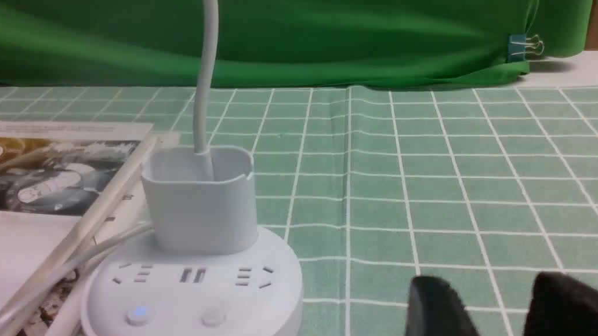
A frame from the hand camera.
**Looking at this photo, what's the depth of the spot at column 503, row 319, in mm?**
The depth is 351 mm.

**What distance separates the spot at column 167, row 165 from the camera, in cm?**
About 34.2 cm.

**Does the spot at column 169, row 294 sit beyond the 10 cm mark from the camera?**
yes

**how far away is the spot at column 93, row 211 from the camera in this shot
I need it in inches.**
Roughly 16.1 in.

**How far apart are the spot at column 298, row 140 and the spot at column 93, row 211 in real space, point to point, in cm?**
I'd say 22.9 cm.

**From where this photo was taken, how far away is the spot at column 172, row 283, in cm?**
Close to 32.0 cm.

